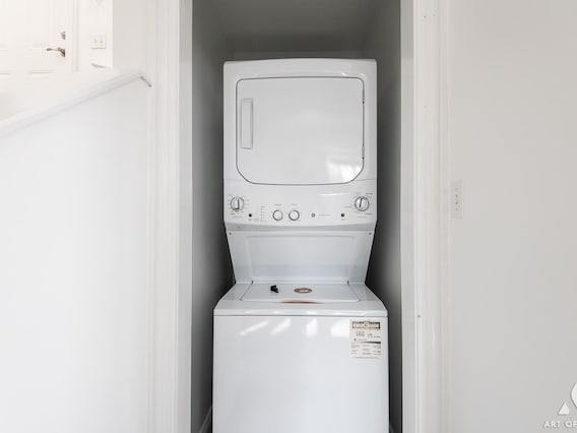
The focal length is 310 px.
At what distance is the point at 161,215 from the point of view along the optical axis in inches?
48.5

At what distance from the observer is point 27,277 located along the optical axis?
26.7 inches

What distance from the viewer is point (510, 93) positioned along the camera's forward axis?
0.81 meters

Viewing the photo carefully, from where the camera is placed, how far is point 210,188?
75.9 inches

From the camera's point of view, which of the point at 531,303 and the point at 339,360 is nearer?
the point at 531,303

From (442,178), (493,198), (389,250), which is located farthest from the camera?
(389,250)

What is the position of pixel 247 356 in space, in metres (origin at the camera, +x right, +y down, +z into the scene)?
(-0.18, 0.60, 1.34)

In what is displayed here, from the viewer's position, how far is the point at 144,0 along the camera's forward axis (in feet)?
3.90

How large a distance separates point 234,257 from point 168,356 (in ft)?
2.13

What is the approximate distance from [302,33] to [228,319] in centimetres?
220

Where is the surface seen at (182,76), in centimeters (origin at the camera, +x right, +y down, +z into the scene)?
(-43, -57, 129)

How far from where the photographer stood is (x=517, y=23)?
0.78 m

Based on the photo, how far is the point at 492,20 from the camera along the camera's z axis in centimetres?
88

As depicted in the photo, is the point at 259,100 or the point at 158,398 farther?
the point at 259,100

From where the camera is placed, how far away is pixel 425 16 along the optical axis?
1.15 m

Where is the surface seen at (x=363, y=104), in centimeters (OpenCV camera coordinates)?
(37, -56, 156)

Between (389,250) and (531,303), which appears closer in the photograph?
(531,303)

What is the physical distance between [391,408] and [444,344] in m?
0.79

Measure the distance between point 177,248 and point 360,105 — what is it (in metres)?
1.10

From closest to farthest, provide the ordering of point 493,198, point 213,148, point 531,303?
1. point 531,303
2. point 493,198
3. point 213,148

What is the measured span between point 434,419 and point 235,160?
54.5 inches

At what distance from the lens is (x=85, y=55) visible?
1.13 m

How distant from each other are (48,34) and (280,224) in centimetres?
206
